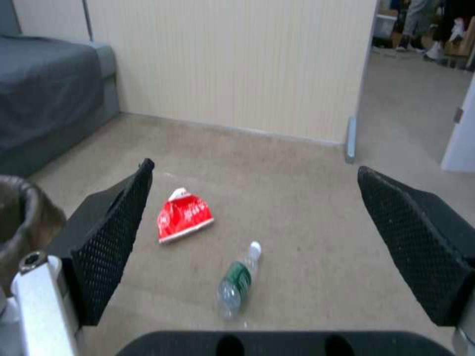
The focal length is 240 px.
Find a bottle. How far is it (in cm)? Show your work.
Location: (233, 288)
Endpoints: (226, 272), (250, 284)
Span in pixels = √((250 − 226)² + (284 − 272)²) = 27 px
Physical span ≈ 5.8 cm
Depth = focal length × physical span ÷ span in pixels = 240 × 5.8 ÷ 27 = 51.6 cm
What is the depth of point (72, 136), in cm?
105.7
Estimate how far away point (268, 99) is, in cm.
116.1
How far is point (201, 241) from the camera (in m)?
0.693
